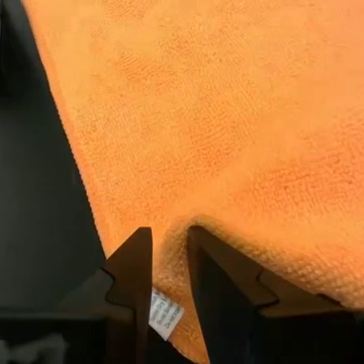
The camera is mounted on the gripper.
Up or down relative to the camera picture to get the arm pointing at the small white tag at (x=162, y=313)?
Down.

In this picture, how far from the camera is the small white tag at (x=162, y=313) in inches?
4.3 in.

